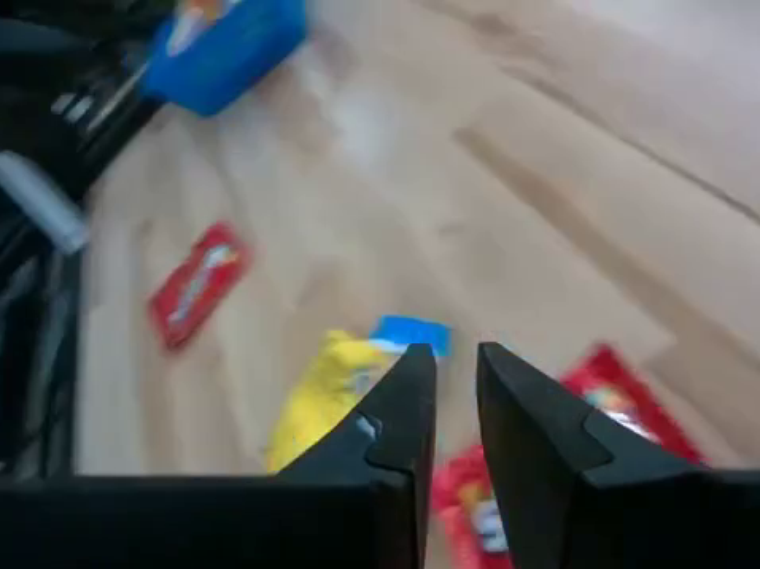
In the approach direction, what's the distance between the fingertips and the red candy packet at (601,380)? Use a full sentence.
In the pointing direction, the distance still to close between the jaws and the red candy packet at (601,380) is 5.1 cm.
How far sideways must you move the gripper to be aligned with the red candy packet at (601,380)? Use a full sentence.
The arm's lateral step to align the jaws with the red candy packet at (601,380) is 5.0 cm to the right.
